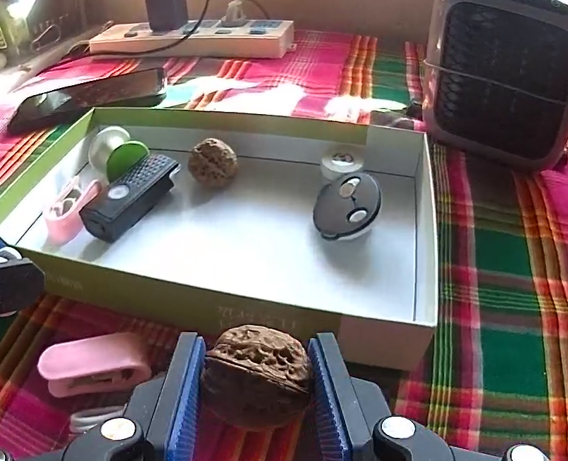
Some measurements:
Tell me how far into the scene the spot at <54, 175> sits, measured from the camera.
26.7 cm

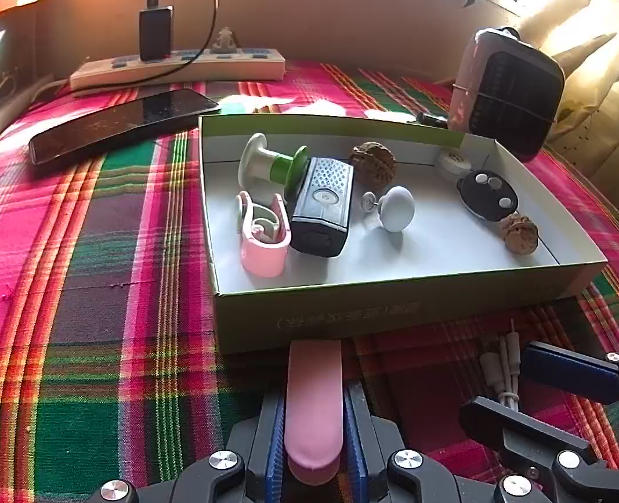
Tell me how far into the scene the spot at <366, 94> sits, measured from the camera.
41.1 cm

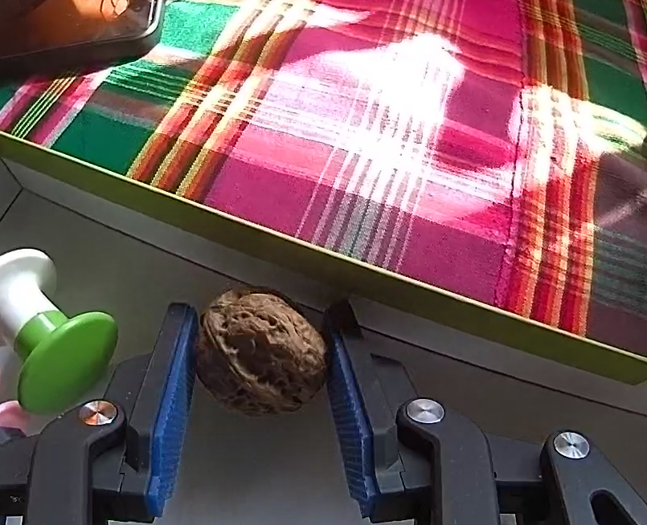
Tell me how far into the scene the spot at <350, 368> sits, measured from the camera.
9.9 cm

